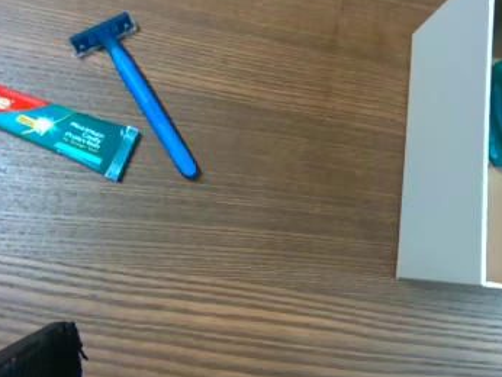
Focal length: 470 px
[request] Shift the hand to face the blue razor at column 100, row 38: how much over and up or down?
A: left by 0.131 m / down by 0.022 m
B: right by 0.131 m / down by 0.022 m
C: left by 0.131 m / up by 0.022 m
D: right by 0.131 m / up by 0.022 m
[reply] C
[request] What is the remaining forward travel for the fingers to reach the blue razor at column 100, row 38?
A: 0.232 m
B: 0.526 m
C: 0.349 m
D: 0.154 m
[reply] A
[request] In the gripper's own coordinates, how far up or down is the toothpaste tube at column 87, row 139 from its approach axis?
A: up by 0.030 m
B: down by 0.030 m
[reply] B
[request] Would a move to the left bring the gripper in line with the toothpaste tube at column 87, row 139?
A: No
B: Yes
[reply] B
